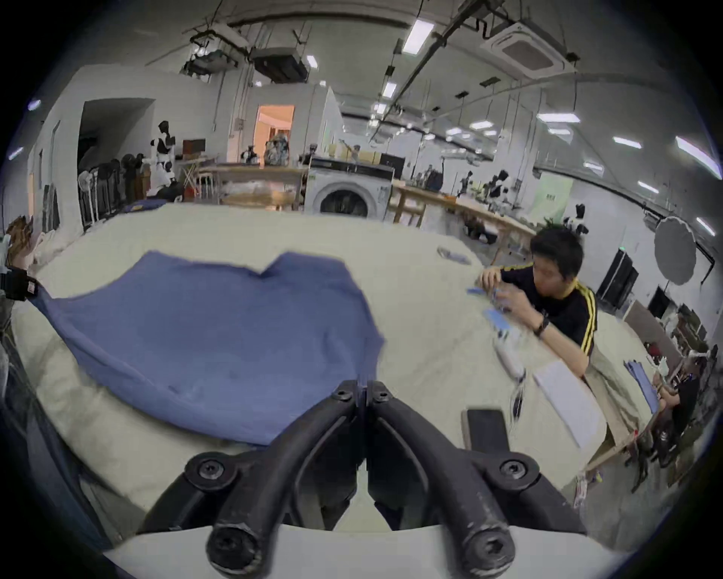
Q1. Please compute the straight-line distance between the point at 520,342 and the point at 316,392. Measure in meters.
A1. Measured in 3D, the distance from the point at 520,342 to the point at 316,392 is 0.50 m.

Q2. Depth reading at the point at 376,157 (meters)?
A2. The point at 376,157 appears at a camera distance of 6.93 m.

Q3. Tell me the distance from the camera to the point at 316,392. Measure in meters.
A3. The distance from the camera to the point at 316,392 is 0.28 m.

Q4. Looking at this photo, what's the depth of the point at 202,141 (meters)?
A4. In camera coordinates, the point at 202,141 has a depth of 3.53 m.

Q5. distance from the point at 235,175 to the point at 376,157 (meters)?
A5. The Euclidean distance from the point at 235,175 to the point at 376,157 measures 7.00 m.

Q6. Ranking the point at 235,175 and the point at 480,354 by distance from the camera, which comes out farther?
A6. Between the point at 235,175 and the point at 480,354, the object deeper in the scene is the point at 235,175.

